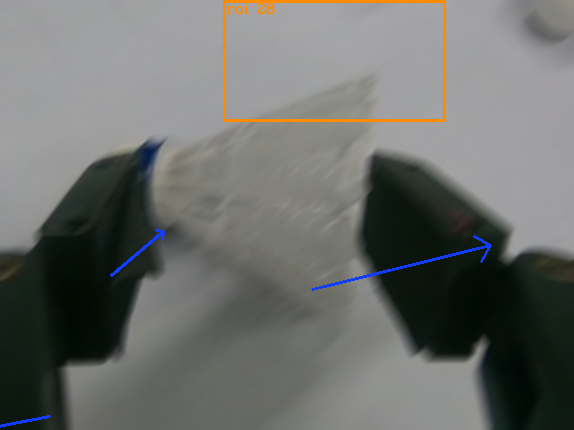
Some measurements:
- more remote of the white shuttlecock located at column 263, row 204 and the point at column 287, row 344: the point at column 287, row 344
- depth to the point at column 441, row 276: 86 mm
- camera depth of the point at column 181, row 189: 112 mm
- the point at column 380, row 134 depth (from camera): 172 mm
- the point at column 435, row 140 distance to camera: 175 mm
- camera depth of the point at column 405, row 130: 175 mm
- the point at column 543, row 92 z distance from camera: 191 mm
